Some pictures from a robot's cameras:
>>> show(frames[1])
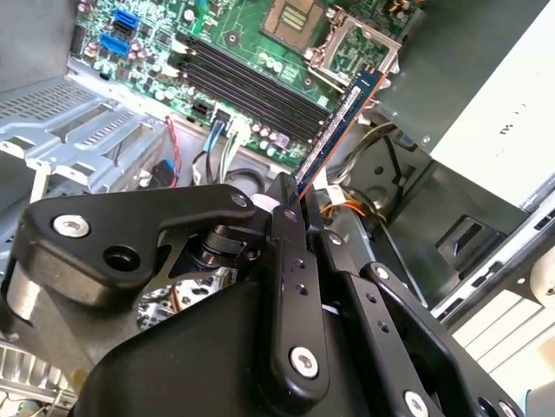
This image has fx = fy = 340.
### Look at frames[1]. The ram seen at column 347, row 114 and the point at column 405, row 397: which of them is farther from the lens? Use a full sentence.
In terms of distance to the camera, between the ram seen at column 347, row 114 and the point at column 405, row 397 the larger belongs to the ram seen at column 347, row 114.

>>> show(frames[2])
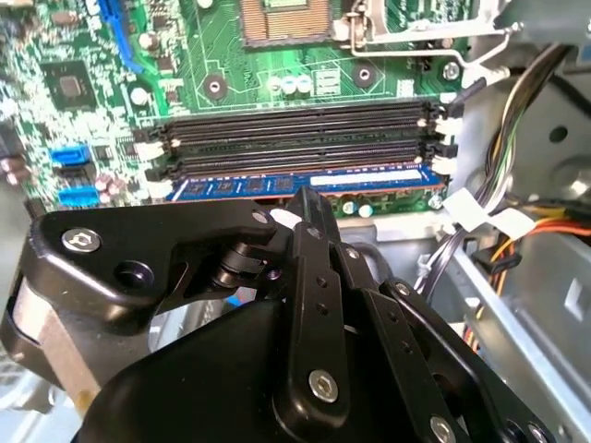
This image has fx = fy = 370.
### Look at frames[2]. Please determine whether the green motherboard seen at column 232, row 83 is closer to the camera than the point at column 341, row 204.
yep

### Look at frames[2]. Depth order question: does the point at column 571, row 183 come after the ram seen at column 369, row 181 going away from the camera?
yep

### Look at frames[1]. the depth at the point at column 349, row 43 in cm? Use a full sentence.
The distance between the lens and the point at column 349, row 43 is 29.5 cm.

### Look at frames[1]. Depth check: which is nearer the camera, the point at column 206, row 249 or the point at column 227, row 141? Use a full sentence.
Looking at the point at column 206, row 249 and the point at column 227, row 141, what sits nearer the lens is the point at column 206, row 249.

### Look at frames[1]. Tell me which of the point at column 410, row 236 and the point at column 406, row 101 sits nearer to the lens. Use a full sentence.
Between the point at column 410, row 236 and the point at column 406, row 101, the one closer to the camera is the point at column 406, row 101.

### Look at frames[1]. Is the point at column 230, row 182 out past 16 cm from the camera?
yep

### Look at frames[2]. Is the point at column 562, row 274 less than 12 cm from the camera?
nope

